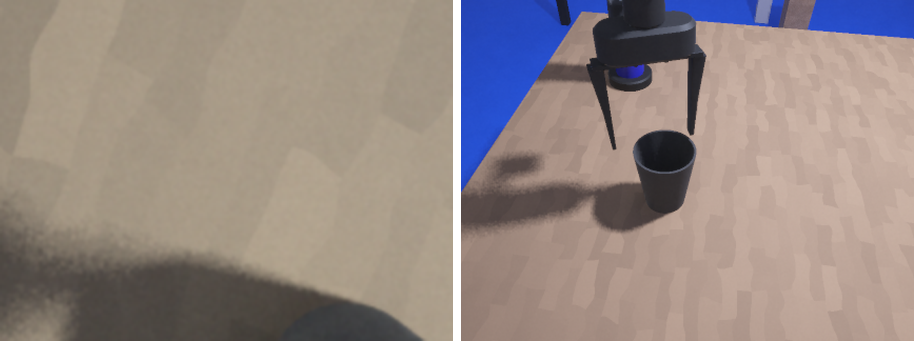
What's the camera depth reading for the point at (x=180, y=266)? -> 23.9 cm
What's the distance from my viewpoint to the point at (x=111, y=165)? -> 23.9 cm
From the camera, how far is the point at (x=225, y=251)? -> 23.7 cm
